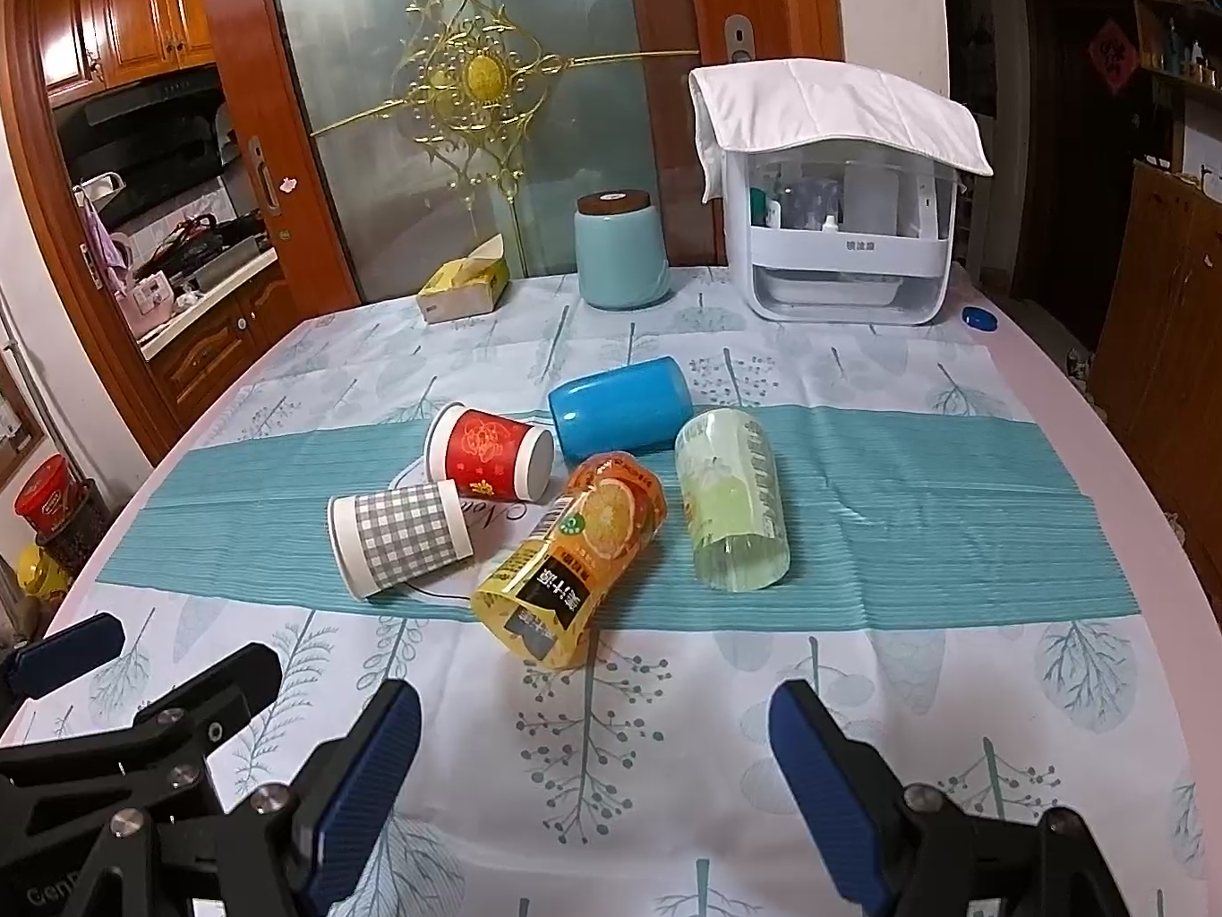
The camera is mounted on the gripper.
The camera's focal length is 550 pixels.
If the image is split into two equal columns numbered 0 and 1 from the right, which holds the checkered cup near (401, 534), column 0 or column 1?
column 1
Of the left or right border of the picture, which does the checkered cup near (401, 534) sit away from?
right
